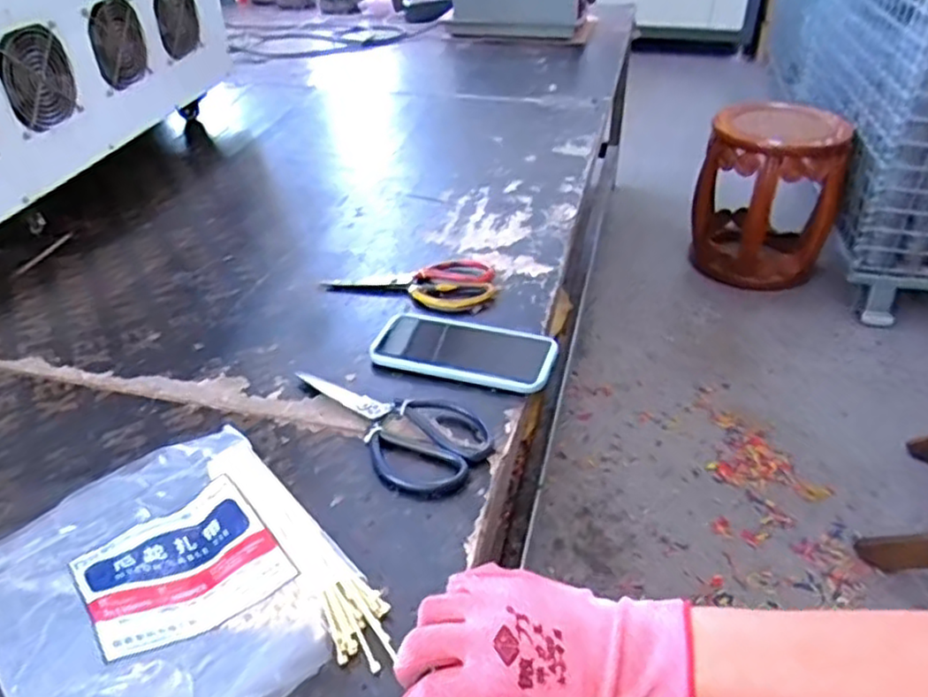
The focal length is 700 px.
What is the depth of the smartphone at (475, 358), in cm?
67.4
